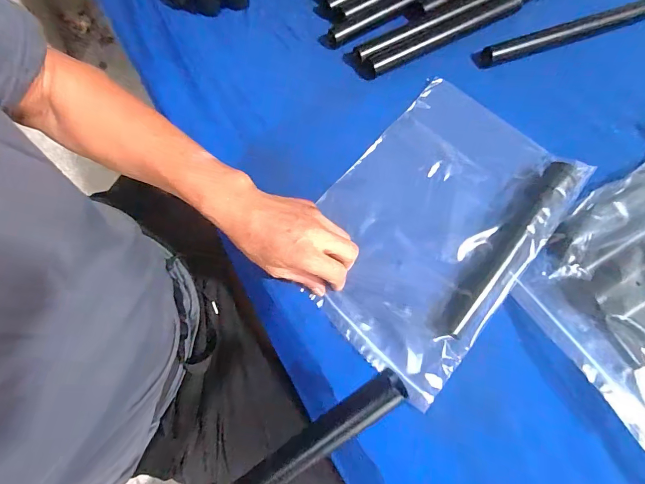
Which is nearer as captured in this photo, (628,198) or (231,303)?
(628,198)

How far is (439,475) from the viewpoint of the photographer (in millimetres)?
369

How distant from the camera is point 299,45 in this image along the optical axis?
1.635ft

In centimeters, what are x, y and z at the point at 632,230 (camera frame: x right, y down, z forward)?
(32.2, -1.2, 39.1)

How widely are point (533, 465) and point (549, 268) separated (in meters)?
0.192

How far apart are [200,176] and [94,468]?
0.282m

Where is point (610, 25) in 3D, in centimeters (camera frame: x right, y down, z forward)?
(37.4, -28.2, 48.7)

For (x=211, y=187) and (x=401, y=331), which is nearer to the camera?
(x=211, y=187)

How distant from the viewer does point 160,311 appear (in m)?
0.390

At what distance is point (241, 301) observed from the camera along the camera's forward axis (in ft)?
1.692

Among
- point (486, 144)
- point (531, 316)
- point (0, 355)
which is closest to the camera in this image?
point (0, 355)

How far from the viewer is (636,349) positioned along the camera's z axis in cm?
34.3

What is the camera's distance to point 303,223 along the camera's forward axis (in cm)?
34.4

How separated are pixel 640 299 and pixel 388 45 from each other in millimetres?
396

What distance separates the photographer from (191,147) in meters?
0.352

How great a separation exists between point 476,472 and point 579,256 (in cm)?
23.9

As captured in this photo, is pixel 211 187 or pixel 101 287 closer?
pixel 101 287

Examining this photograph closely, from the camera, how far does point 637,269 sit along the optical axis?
37.5 cm

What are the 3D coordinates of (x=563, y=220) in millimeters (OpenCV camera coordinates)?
(257, -23, 399)

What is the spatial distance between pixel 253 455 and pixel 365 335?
8.16 inches

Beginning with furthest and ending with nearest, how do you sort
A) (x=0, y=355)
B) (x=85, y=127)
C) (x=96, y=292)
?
(x=85, y=127)
(x=96, y=292)
(x=0, y=355)

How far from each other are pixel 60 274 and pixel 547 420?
1.458 feet

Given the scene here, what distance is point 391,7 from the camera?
48.9cm
